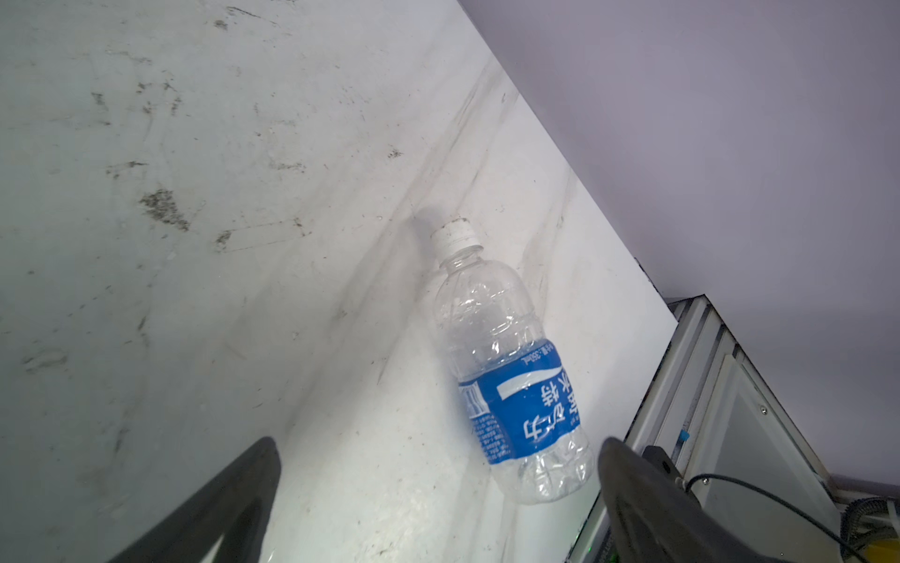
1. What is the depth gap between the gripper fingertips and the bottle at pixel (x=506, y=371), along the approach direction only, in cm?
That'd be 7.7cm.
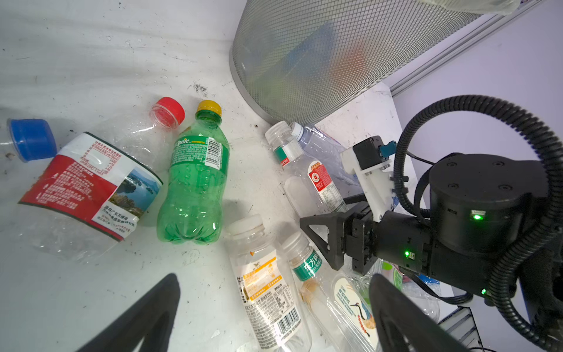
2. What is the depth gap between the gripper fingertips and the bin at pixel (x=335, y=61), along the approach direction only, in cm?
That'd be 20.2cm.
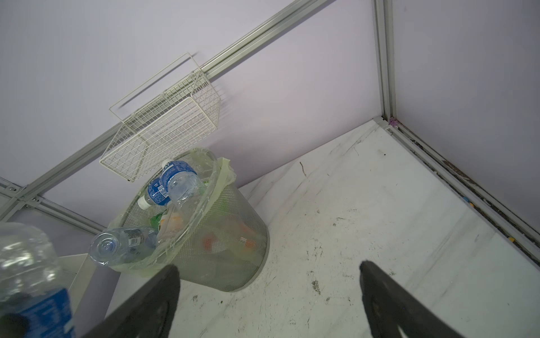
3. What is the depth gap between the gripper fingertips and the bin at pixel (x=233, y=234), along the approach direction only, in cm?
That'd be 23.3cm.
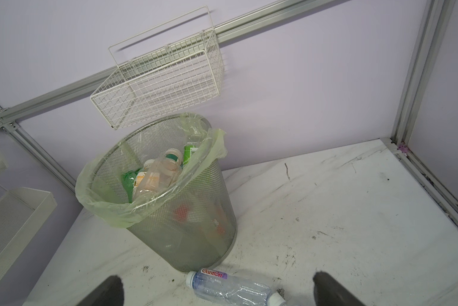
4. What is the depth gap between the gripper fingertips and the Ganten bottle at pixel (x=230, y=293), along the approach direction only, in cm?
That'd be 18.9cm.
